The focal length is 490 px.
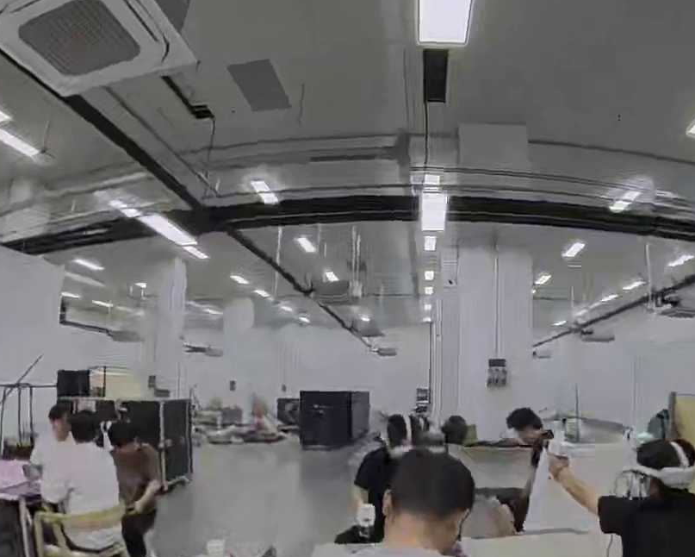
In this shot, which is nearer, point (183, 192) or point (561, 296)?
point (183, 192)

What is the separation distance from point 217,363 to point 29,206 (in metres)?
3.991

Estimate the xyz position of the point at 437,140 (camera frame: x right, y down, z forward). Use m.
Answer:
(1.235, -2.054, 7.055)

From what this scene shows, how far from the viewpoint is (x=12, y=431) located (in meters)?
4.006

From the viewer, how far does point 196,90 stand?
20.193 ft

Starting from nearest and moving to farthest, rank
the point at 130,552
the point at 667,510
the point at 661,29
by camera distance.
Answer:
1. the point at 667,510
2. the point at 130,552
3. the point at 661,29

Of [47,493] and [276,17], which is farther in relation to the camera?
[276,17]

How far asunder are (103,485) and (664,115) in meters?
7.295

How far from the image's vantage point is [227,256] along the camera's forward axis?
7.602 metres

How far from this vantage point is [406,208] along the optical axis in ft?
19.854

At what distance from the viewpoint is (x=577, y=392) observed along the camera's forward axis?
5.998 metres

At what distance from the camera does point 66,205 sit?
6.882m

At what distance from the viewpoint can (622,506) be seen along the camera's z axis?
1.400m

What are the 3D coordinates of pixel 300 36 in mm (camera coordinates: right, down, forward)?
(-586, -2678, 5111)

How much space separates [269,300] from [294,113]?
2818mm

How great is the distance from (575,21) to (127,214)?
5.796 meters

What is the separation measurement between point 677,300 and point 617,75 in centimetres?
388.3

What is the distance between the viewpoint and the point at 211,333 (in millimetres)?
7569

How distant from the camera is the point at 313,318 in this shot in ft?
24.759

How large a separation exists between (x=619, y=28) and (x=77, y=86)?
484.0 cm

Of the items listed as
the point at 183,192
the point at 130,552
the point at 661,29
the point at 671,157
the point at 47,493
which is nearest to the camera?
the point at 47,493

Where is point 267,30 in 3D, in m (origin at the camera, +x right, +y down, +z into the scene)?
(-0.926, -2.719, 5.011)
